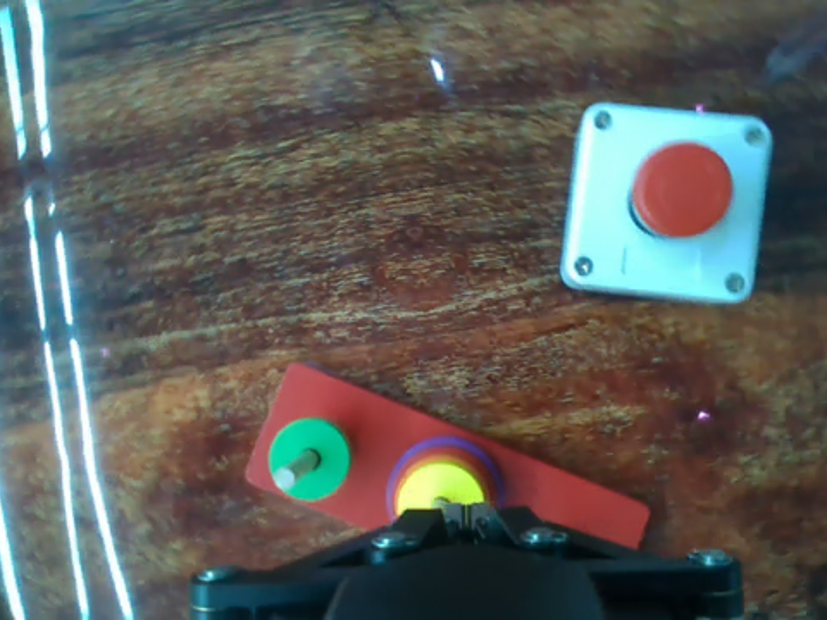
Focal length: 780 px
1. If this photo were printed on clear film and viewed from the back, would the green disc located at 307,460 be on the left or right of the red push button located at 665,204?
Right.
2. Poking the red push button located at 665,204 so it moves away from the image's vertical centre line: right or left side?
Left.
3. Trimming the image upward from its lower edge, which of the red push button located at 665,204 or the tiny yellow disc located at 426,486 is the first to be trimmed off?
The tiny yellow disc.
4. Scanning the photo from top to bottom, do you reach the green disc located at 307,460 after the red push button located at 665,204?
Yes.
